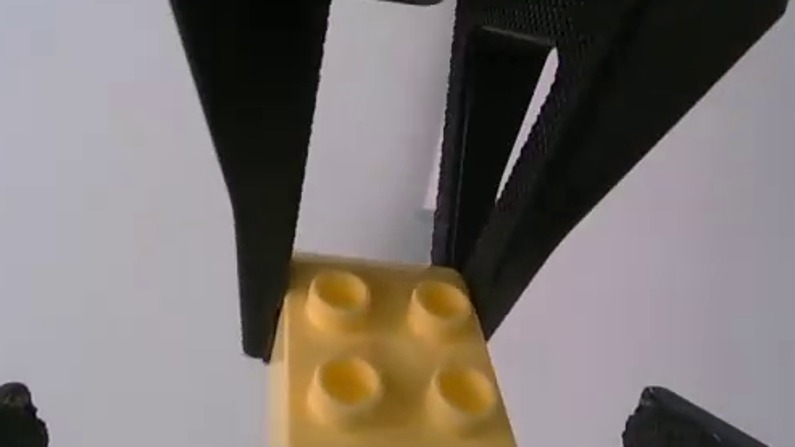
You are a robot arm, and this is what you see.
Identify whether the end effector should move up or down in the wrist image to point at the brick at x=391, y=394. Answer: up
